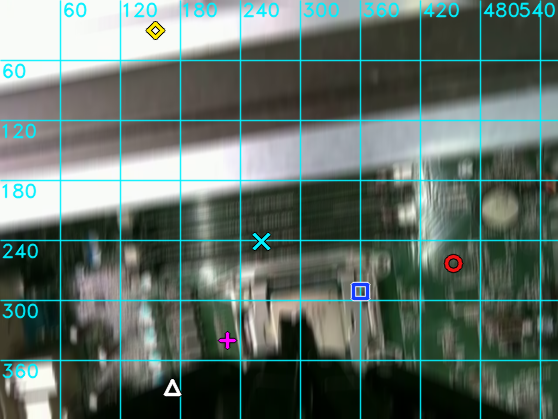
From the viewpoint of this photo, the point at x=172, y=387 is 3.7 inches away.
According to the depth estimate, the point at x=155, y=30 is 8.1 inches from the camera.
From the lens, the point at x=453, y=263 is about 7.8 inches away.
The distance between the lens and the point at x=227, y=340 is 8.3 inches.
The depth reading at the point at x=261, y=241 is 7.9 inches.
